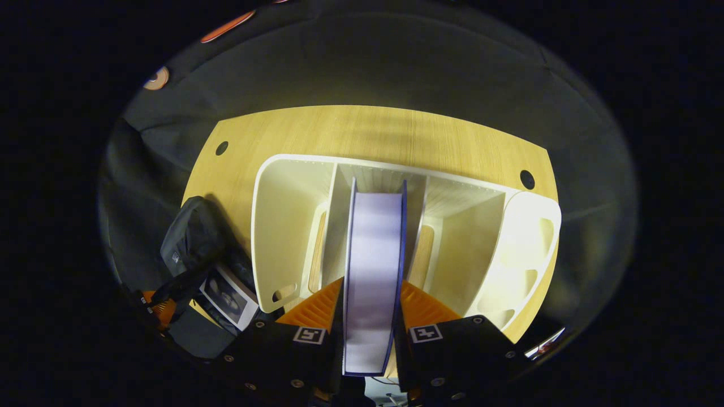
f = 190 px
more remote of point (310, 328) and point (322, 100) ... point (322, 100)
depth diff point (244, 161) - point (447, 310) ... 30 cm
point (262, 268) depth value ... 19 cm
point-to-point distance point (244, 161)–point (370, 136) ... 33 cm
Euclidean point (447, 310)–point (262, 268) ... 21 cm
